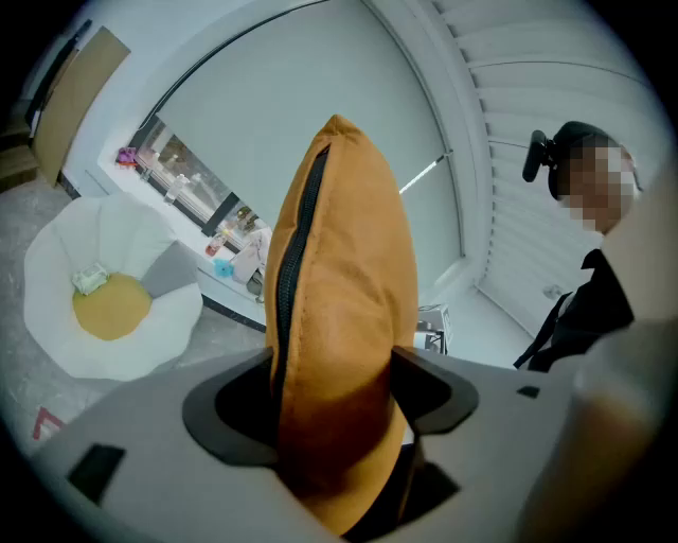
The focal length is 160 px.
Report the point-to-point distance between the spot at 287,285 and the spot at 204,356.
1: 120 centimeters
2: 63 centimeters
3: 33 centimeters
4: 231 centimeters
1
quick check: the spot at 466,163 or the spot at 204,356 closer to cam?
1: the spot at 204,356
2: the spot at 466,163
1
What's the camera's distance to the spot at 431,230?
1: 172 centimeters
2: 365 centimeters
1
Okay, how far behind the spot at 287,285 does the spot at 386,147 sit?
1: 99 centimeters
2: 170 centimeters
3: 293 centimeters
1
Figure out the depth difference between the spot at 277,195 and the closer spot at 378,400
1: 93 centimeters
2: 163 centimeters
1
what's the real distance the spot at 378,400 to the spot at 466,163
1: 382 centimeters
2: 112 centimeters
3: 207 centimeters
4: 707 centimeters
3
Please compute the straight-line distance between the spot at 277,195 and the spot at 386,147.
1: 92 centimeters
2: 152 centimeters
1
